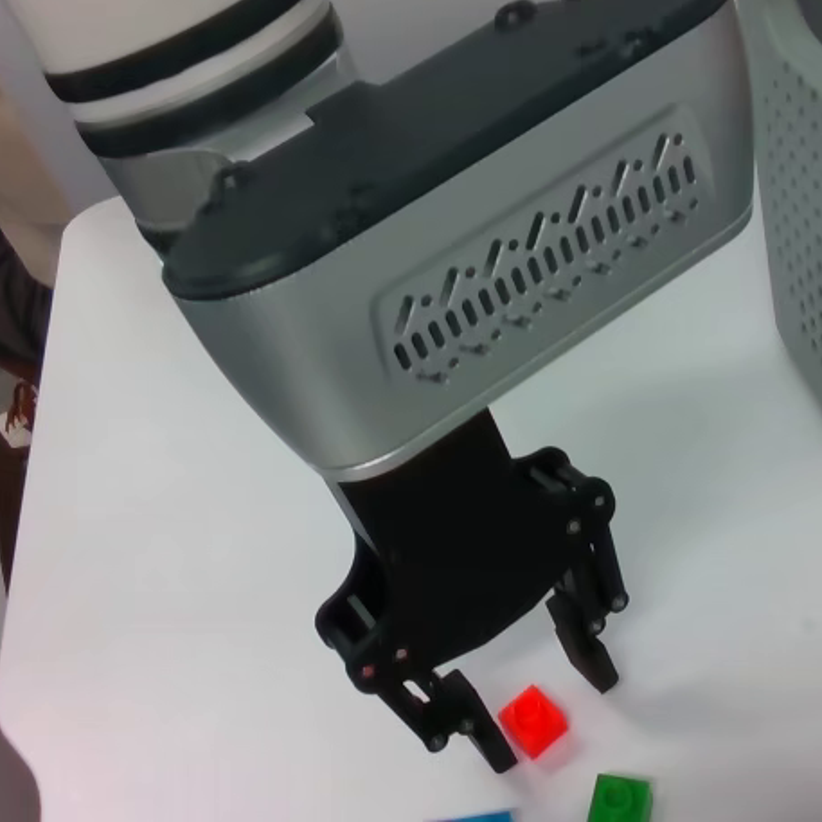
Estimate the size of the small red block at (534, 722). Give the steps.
Physical size ≈ 1.7 cm
Endpoints: (515, 700), (552, 742)
Apparent size = sqrt((552 - 515)^2 + (742 - 700)^2) = 56 px
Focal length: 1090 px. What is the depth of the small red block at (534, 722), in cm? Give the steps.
Distance = focal length * physical size / apparent size = 1090 * 1.7 / 56 = 33.1 cm
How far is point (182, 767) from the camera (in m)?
0.37
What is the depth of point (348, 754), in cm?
35.5
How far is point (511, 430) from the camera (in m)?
0.45
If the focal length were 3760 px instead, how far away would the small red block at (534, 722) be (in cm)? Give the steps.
Distance = focal length * physical size / apparent size = 3760 * 1.7 / 56 = 114.1 cm
